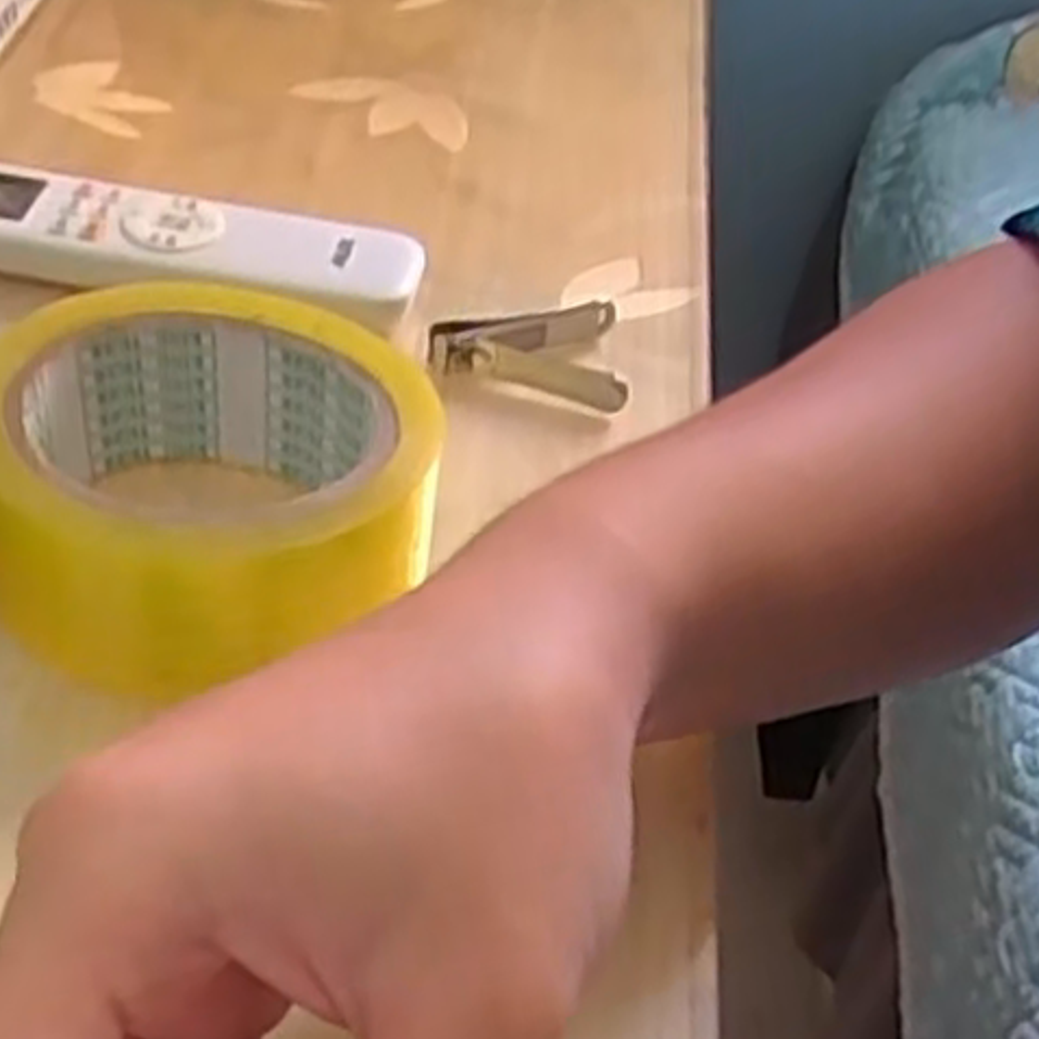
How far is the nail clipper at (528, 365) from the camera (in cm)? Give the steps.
Endpoints: (427, 347), (615, 321)
True span ≈ 5.4 cm
Span in pixels = √((615 - 427)² + (347 - 321)²) = 190 px
Focal length ≈ 1440 px
Depth = focal length × true span / span in pixels = 1440 × 5.4 / 190 = 40.9 cm
